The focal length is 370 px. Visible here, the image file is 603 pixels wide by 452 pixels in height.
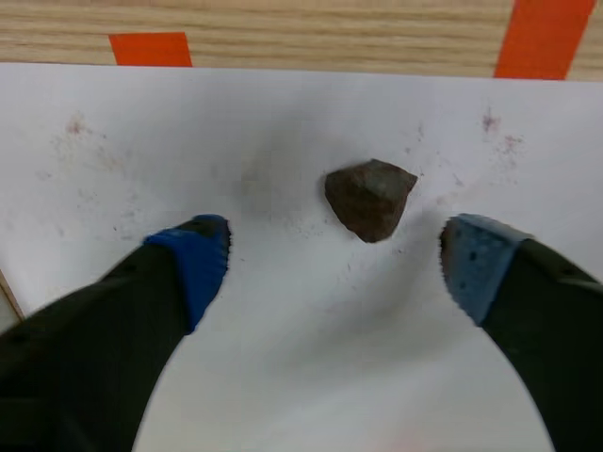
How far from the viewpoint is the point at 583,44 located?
9.6 cm

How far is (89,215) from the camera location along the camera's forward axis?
4.81 inches

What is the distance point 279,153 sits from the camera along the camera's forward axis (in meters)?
0.112

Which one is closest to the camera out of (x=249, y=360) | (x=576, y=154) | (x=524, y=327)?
(x=524, y=327)

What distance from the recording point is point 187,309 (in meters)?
0.103

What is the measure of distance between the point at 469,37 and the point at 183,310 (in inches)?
4.13

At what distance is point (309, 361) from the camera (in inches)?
6.39

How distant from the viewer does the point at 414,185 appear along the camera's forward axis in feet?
0.376

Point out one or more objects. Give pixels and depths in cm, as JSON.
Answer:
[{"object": "dark mineral", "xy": [369, 200], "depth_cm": 10.1}, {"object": "white paper", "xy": [284, 378], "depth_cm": 16.8}]

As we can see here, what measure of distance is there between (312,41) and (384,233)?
0.056 metres

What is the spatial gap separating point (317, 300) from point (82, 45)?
10.9 centimetres

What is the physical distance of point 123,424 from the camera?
0.079m

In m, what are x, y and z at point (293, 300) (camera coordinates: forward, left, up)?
(0.144, 0.004, -0.026)

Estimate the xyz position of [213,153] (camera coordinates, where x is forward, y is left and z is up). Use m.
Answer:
(0.112, 0.028, 0.024)

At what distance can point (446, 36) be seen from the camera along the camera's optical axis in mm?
95

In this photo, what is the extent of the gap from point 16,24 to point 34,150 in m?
0.034

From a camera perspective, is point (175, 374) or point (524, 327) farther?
point (175, 374)

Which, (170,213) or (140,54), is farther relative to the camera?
(170,213)
